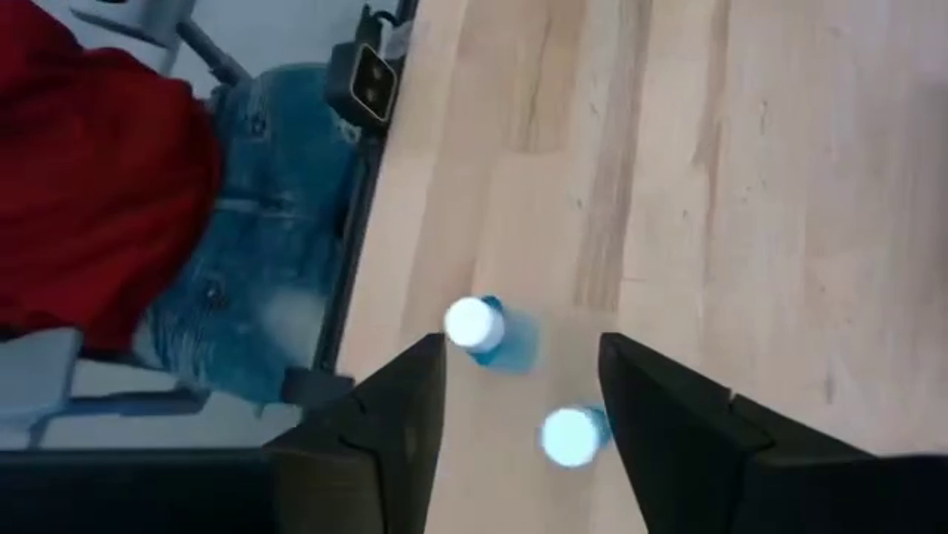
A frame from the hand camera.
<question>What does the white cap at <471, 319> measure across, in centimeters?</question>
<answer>2.8 centimeters</answer>
